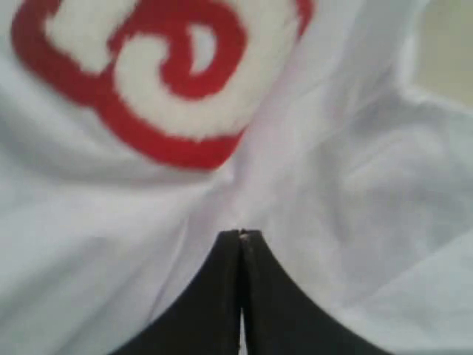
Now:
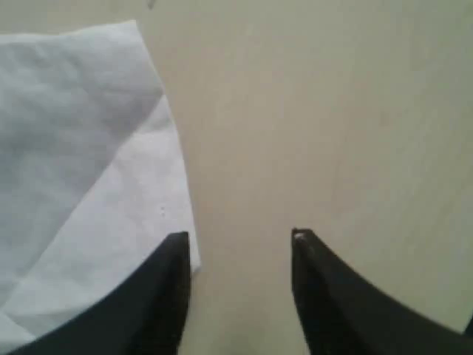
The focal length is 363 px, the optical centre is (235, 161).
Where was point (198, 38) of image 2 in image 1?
out of view
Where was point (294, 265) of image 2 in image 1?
on the gripper
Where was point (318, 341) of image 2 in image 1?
on the gripper
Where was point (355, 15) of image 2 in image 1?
out of view
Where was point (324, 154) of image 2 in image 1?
out of view
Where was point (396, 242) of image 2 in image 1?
out of view
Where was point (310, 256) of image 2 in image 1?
on the gripper
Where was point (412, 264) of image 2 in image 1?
out of view
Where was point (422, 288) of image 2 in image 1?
out of view
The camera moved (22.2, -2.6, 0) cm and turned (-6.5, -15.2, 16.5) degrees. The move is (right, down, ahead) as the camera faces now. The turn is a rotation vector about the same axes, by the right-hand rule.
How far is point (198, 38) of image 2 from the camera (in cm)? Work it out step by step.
Match in image 1: out of view, so can't triangulate
Estimated depth: about 15.5 cm
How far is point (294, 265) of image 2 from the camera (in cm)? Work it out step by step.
Match in image 1: it moves with the camera, so can't triangulate
Estimated depth: about 11.3 cm
